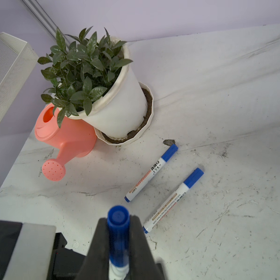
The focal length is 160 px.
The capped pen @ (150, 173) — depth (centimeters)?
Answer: 30.3 cm
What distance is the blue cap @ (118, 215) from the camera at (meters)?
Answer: 0.083 m
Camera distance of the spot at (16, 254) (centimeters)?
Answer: 7.5 cm
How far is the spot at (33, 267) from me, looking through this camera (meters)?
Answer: 0.076 m
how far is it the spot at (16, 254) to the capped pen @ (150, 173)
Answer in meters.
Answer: 0.243 m
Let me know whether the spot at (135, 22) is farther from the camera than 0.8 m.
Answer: nope
